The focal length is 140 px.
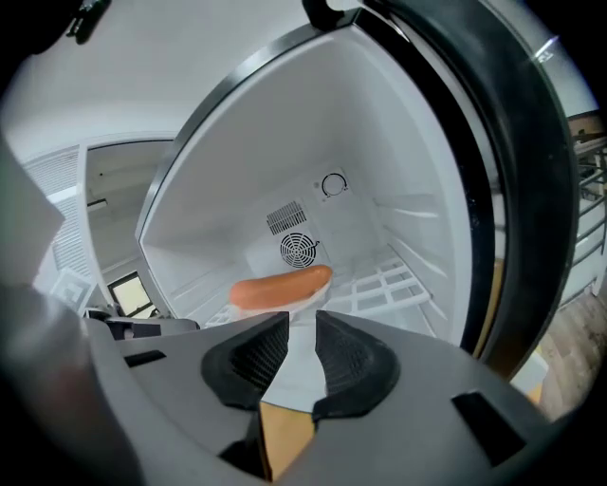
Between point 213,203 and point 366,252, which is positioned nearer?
point 213,203

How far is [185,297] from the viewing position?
0.220 meters

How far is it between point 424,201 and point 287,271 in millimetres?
305

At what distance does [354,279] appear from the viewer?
0.607 feet

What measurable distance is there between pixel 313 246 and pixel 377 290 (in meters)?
0.170

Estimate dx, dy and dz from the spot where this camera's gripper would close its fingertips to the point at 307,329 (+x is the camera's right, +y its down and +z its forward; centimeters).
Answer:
(2.3, 19.9, 26.3)

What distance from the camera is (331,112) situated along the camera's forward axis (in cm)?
10.5

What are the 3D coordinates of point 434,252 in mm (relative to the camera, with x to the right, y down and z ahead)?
(88, 7, 75)

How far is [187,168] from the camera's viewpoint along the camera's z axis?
10.0cm

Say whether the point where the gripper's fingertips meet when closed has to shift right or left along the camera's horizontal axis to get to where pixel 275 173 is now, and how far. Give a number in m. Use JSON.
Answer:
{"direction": "left", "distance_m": 0.035}

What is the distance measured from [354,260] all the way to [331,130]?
0.209 metres

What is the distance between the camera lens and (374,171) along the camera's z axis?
0.142 m

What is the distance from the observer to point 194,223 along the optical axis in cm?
23.2

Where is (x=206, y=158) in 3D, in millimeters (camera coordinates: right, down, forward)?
(-85, -74, 102)

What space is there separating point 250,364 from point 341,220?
25.4 centimetres

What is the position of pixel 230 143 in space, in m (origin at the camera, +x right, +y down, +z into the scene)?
(-0.061, -0.084, 0.102)

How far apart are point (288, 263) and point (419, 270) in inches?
10.06

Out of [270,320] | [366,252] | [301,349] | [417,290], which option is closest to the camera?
[270,320]

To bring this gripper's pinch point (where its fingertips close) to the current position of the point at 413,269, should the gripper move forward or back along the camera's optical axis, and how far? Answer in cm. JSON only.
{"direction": "forward", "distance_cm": 2.3}

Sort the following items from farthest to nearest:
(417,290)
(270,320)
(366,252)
(366,252)
(417,290)
(270,320)

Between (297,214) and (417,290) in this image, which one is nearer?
(417,290)

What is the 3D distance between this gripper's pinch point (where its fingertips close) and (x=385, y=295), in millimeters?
94

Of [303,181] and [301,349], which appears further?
[301,349]

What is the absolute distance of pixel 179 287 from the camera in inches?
8.56

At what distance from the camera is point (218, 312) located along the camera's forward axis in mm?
266

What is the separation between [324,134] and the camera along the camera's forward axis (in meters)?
0.148

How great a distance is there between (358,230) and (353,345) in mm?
226
